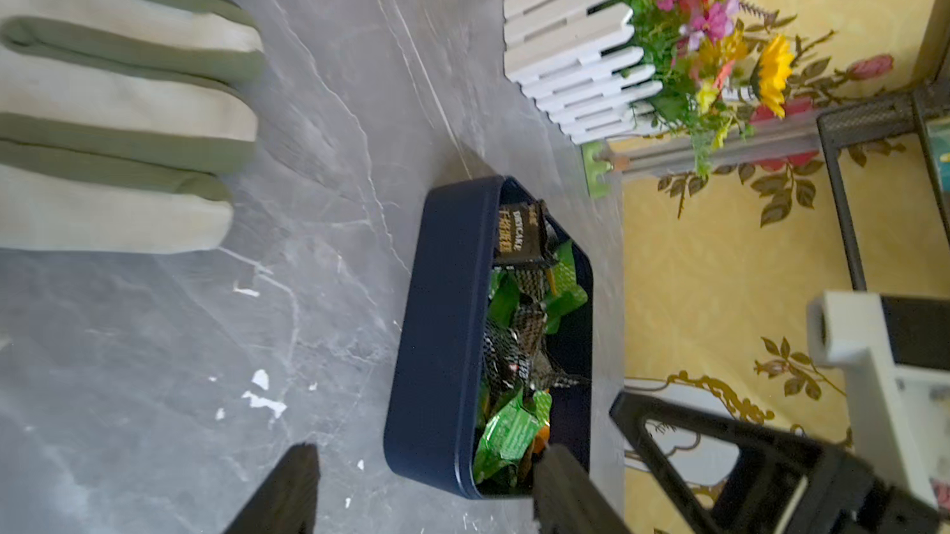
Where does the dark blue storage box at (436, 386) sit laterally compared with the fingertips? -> About 1.0 centimetres to the right.
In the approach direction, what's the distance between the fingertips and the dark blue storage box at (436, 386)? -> Around 12.0 centimetres to go.
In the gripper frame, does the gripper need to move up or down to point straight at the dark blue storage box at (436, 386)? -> It's down.
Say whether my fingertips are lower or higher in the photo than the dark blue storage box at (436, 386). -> The fingertips are lower in the photo.
